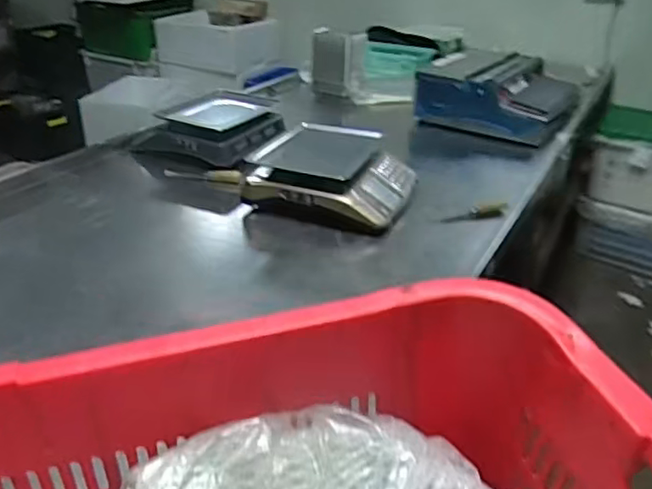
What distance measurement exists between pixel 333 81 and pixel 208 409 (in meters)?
1.910

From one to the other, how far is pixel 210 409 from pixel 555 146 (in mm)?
1584

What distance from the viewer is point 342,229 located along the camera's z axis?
137.8 centimetres

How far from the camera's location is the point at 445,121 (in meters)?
1.834

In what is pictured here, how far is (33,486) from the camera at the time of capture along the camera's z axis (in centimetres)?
39.1

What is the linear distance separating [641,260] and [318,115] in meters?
1.417

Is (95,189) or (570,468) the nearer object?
(570,468)

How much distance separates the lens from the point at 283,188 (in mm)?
1361

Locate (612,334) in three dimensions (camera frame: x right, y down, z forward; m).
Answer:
(1.017, 0.318, 2.186)

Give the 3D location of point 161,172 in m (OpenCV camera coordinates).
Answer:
(-0.420, -0.184, 1.576)

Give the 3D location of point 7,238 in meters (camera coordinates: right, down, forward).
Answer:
(-0.651, -0.011, 1.258)

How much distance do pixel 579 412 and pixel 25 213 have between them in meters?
1.294

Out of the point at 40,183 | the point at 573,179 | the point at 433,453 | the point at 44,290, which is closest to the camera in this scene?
the point at 433,453

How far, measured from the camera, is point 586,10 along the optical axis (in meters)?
2.537

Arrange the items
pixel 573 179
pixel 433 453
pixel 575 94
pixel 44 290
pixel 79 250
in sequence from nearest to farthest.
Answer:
pixel 433 453 < pixel 44 290 < pixel 79 250 < pixel 575 94 < pixel 573 179

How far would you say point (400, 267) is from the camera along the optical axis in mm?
1225

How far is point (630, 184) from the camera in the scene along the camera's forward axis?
239.5 cm

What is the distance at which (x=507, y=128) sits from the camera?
5.728 feet

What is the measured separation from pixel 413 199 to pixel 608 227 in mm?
1374

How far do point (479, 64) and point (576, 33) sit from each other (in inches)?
37.35

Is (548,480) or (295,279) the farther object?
(295,279)

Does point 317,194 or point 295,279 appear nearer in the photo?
point 295,279

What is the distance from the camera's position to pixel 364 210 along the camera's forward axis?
129.3 cm
